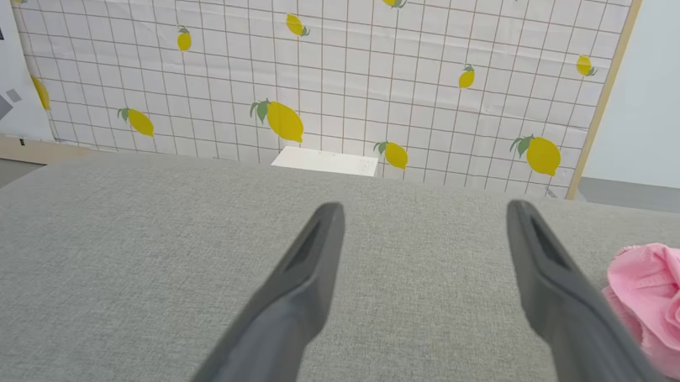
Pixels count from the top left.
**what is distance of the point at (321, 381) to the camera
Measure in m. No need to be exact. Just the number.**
0.22

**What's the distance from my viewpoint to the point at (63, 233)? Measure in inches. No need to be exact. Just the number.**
13

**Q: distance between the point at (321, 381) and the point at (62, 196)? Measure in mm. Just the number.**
303

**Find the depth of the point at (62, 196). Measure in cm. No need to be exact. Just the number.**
39

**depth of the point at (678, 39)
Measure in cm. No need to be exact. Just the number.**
80

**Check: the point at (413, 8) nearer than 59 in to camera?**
Yes.

